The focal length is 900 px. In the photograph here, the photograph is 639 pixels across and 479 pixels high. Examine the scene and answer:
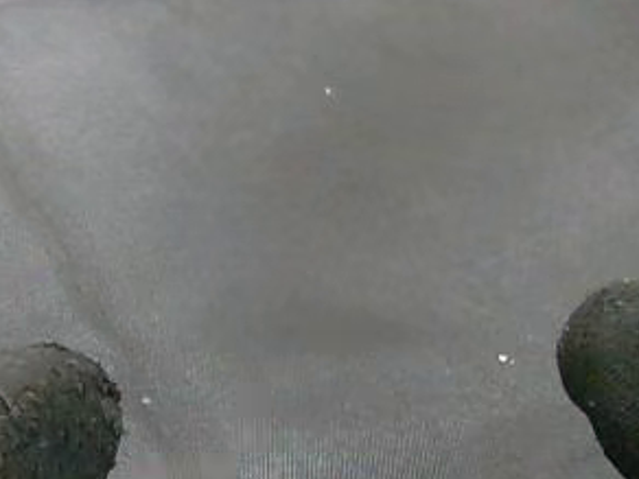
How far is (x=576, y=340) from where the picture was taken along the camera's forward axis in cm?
10.1

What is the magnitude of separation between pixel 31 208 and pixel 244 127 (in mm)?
49

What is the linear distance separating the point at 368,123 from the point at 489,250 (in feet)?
0.141

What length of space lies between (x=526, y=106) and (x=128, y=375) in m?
0.116

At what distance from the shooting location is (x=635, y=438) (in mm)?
89

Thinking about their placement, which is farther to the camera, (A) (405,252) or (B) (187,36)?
(B) (187,36)

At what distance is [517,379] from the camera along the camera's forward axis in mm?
151

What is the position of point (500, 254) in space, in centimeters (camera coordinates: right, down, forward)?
(3.5, 0.3, 17.3)

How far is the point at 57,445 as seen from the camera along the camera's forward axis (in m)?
0.084

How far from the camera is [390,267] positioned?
16.6cm

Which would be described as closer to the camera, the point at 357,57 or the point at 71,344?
the point at 71,344

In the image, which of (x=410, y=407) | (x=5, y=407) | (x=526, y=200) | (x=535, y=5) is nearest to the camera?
(x=5, y=407)

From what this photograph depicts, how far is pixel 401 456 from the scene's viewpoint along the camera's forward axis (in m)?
0.137

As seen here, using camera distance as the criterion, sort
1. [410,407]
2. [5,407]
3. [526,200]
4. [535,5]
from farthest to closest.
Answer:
[535,5], [526,200], [410,407], [5,407]

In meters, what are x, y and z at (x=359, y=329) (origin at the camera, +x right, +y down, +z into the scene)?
(0.007, 0.016, 0.155)

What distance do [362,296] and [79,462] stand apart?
0.079 metres

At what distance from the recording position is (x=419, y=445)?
139 mm

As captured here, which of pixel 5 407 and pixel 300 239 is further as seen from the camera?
pixel 300 239

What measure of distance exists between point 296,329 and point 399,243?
0.031 metres

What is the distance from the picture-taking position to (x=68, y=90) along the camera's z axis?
193 millimetres

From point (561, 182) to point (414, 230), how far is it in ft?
0.124

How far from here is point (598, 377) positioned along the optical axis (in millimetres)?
96

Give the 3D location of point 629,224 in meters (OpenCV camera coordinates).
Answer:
(0.064, -0.003, 0.184)
